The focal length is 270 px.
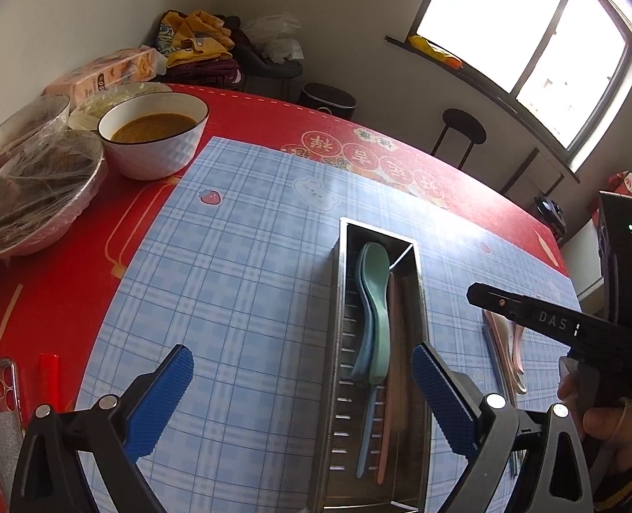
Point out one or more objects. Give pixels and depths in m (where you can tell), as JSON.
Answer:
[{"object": "green spoon", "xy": [378, 309], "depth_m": 0.250}, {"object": "steel tray", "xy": [417, 283], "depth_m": 0.268}, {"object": "blue checked mat", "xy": [237, 261], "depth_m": 0.264}, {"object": "red table", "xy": [259, 111], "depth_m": 0.460}, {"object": "soup bowl", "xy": [153, 138]}]

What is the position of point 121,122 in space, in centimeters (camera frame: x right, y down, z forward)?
(-26.6, -19.2, 27.1)

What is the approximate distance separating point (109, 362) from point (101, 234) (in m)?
0.144

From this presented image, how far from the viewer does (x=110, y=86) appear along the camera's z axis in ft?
1.144

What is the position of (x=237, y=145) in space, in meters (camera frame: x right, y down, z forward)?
(-0.117, -0.171, 0.377)

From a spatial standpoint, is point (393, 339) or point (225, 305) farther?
point (393, 339)

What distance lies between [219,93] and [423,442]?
656mm

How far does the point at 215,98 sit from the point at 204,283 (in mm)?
423

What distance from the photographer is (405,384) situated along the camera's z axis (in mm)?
230

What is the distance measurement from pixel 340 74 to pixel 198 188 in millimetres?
1047

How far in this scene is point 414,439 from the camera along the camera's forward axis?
18.4 centimetres

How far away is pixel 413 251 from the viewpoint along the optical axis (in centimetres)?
29.2

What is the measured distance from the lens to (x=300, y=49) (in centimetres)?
78.3

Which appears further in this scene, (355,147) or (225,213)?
(355,147)

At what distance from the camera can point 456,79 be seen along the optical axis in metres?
0.939

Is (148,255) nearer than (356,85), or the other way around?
(148,255)

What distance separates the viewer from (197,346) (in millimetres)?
205

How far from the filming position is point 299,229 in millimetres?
314
